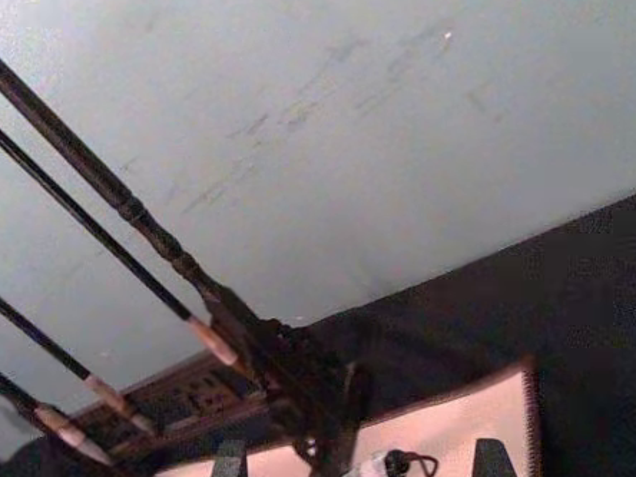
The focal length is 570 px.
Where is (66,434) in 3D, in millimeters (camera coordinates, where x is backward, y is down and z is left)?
(-446, 158, 202)

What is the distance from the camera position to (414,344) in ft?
1.303

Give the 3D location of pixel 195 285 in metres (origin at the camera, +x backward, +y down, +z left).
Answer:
(-0.322, 0.027, 0.069)

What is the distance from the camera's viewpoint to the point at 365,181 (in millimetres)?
432

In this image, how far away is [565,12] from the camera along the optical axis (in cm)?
32.5

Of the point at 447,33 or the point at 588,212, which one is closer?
the point at 447,33

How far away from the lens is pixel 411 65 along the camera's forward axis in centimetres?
37.0

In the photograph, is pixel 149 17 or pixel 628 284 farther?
pixel 149 17

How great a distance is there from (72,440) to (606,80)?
0.466 meters

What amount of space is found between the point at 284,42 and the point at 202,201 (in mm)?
165

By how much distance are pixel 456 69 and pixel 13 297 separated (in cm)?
57.7

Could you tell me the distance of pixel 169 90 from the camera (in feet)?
1.427

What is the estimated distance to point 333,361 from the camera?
38.3cm

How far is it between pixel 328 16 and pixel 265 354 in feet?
0.706

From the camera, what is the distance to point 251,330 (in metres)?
0.330

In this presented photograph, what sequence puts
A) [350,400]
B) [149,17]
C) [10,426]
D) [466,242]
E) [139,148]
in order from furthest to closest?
[10,426] → [139,148] → [466,242] → [149,17] → [350,400]

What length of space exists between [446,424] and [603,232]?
0.161m

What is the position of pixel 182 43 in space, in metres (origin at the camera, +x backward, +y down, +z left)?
(-0.408, -0.136, 0.094)

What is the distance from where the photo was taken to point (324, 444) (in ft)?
1.113

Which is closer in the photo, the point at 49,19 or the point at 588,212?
the point at 588,212

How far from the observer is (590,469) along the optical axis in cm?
23.6

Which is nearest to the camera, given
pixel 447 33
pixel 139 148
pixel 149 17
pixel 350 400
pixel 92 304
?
pixel 447 33

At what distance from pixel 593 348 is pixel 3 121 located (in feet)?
1.634
